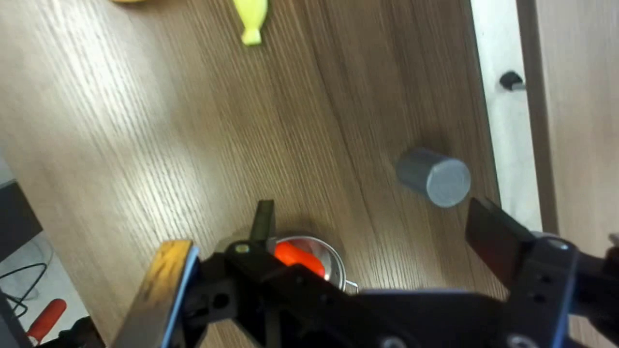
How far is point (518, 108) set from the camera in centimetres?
39.7

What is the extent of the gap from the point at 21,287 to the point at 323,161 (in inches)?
45.86

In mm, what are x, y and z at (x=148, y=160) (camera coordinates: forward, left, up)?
(327, 149, 14)

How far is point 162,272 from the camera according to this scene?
10.3 cm

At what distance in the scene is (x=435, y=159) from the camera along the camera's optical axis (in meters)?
0.33

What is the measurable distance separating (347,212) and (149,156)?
20.5cm

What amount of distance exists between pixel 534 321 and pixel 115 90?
334 mm

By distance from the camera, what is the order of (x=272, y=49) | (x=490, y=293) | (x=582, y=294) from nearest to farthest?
1. (x=582, y=294)
2. (x=272, y=49)
3. (x=490, y=293)

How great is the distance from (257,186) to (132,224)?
123 mm

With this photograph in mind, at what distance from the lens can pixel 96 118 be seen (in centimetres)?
31.0

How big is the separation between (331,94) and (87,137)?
0.23 m

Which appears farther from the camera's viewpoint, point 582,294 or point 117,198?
point 117,198

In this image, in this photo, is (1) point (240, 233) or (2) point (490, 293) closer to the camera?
(1) point (240, 233)

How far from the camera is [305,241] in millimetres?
377

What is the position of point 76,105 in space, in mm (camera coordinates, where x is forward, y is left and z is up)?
(304, 200, 60)

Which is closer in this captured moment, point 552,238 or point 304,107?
point 552,238

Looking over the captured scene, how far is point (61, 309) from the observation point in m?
0.48

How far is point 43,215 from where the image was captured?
0.32 metres

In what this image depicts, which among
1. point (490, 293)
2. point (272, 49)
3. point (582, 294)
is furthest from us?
point (490, 293)

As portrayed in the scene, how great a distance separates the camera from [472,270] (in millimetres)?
436

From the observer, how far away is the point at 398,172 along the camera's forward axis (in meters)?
0.38

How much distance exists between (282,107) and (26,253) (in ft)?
3.60

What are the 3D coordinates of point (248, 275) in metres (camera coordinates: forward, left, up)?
(0.104, 0.018, -0.029)
